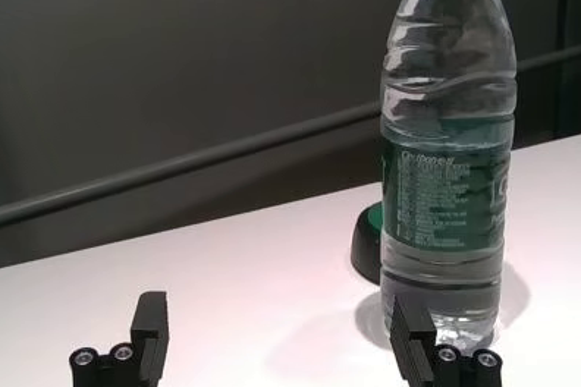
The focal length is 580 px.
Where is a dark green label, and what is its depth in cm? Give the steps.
Location: (442, 197)
Edge pixels: (384, 194), (505, 202)
Size in the image = √((505 - 384)² + (202 - 194)²) = 121 px
True size ≈ 5.4 cm
Depth = focal length × true size / size in the image = 580 × 5.4 / 121 = 25.9 cm
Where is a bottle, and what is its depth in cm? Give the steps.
Location: (449, 66)
Edge pixels: (381, 127), (512, 128)
Size in the image = √((512 - 381)² + (128 - 127)²) = 131 px
True size ≈ 5.5 cm
Depth = focal length × true size / size in the image = 580 × 5.5 / 131 = 24.4 cm
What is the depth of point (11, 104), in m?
0.79
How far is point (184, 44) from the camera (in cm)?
88.2
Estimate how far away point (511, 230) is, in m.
0.41
